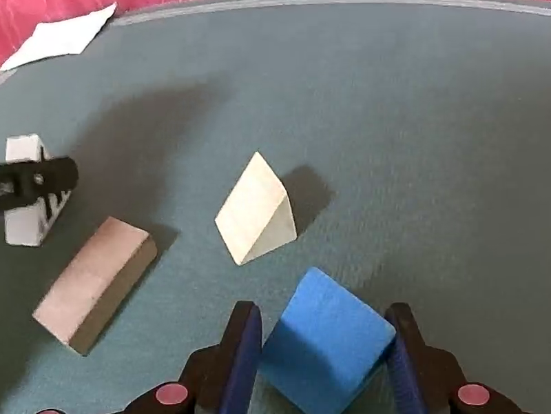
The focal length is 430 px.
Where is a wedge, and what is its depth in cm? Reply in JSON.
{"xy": [258, 208], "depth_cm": 16.1}
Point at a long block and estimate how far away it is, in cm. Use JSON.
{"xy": [98, 283], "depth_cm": 15.3}
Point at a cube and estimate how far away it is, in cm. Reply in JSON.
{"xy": [329, 348], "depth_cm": 11.1}
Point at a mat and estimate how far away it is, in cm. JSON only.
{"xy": [456, 121], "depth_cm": 22.7}
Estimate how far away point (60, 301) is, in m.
0.147
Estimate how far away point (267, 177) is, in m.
0.164
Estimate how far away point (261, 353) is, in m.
0.121
